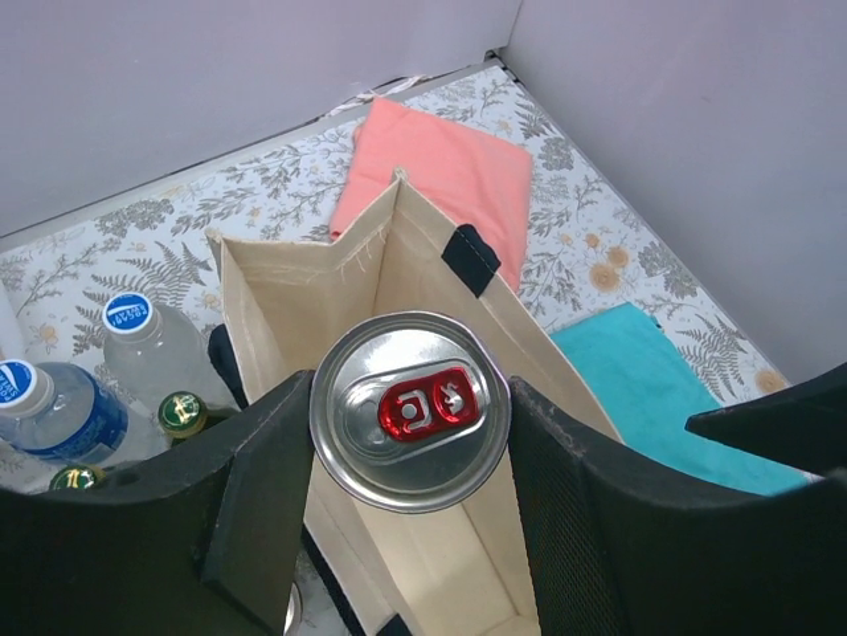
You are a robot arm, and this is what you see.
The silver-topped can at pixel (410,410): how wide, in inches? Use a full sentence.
Measured across, the silver-topped can at pixel (410,410) comes to 2.0 inches.
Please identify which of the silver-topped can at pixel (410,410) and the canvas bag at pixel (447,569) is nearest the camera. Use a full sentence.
Depth-wise, of the silver-topped can at pixel (410,410) and the canvas bag at pixel (447,569), the nearer is the silver-topped can.
